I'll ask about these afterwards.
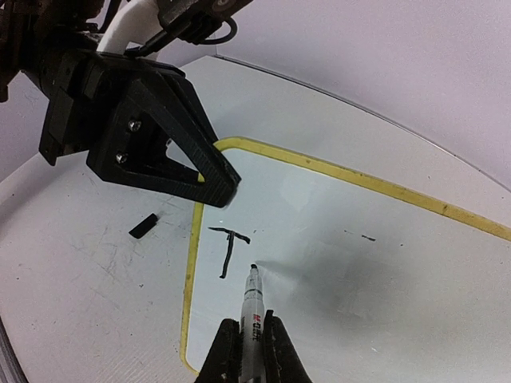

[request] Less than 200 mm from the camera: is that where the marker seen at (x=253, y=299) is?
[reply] yep
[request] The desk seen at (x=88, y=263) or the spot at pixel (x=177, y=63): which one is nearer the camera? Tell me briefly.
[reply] Looks like the desk seen at (x=88, y=263).
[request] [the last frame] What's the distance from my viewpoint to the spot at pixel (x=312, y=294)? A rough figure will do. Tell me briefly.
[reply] Maybe 143 mm.
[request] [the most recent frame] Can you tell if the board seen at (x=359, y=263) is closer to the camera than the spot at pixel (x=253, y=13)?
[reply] yep
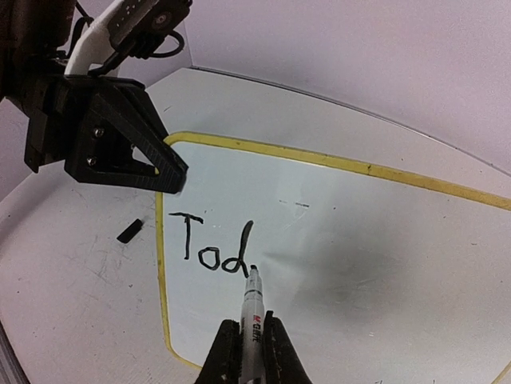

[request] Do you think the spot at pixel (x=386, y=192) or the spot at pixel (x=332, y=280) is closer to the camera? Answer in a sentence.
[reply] That's the spot at pixel (x=386, y=192).
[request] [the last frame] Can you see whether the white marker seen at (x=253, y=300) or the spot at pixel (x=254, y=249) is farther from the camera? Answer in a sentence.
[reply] I think the spot at pixel (x=254, y=249).
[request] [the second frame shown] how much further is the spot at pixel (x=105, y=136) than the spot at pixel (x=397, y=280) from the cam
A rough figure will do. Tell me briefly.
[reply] About 28 mm further away.
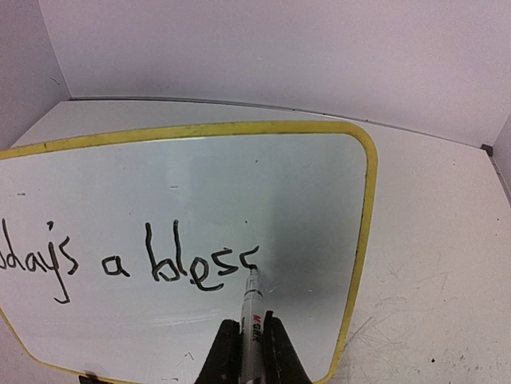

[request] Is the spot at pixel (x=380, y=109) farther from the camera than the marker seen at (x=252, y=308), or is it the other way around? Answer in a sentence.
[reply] I think the spot at pixel (x=380, y=109).
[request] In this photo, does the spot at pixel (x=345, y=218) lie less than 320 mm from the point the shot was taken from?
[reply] yep
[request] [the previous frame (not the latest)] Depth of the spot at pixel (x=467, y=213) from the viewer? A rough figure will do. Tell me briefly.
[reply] 110 mm, roughly.
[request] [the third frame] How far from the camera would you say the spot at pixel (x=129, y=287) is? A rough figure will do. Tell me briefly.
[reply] 150 mm.
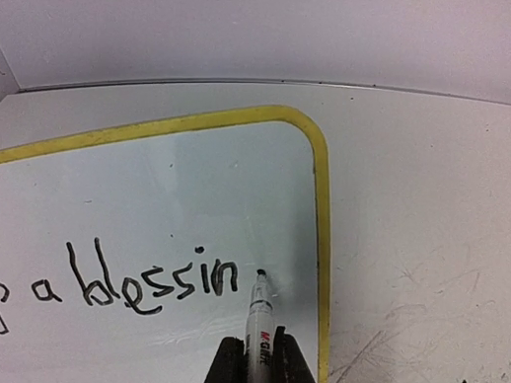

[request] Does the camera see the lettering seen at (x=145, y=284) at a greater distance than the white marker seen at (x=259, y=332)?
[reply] yep
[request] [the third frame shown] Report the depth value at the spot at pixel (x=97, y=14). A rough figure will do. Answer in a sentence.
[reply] It's 498 mm away.
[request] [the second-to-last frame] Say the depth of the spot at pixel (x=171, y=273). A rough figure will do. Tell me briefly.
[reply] Somewhere near 147 mm.
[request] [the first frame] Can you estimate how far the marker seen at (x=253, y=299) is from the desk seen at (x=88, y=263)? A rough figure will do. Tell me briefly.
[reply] Roughly 294 mm.
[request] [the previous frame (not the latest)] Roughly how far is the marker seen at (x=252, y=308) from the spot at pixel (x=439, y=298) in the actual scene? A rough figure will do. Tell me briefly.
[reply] About 275 mm.
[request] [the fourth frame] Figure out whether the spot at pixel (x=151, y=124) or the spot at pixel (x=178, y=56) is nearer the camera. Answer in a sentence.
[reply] The nearer one is the spot at pixel (x=151, y=124).
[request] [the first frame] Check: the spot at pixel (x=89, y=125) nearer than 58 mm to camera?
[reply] nope
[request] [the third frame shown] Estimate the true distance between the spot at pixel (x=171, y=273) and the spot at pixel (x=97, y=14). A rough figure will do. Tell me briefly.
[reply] approx 671 mm
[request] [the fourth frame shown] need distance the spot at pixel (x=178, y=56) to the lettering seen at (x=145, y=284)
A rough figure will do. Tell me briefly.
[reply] Close to 518 mm.
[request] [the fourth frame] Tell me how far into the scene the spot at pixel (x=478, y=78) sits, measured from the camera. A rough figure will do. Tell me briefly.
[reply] 453 mm or so.
